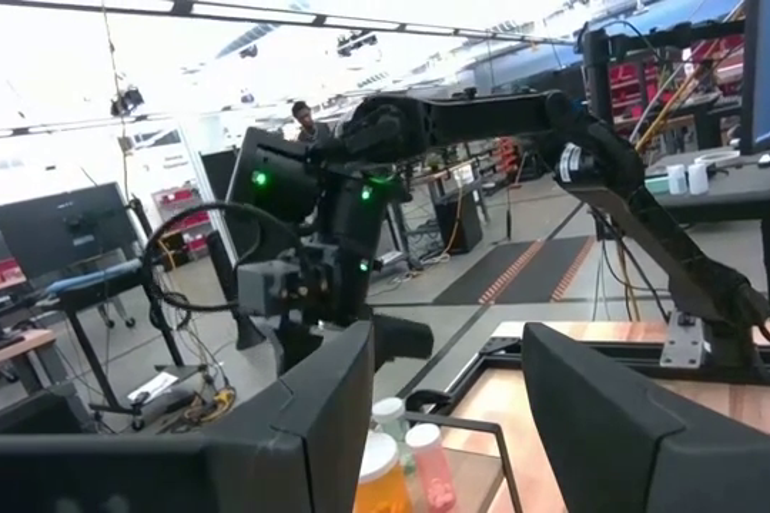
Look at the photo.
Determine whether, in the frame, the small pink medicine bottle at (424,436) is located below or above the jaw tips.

below

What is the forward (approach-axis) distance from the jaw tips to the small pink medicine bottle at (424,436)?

0.179 metres

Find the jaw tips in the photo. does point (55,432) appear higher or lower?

lower

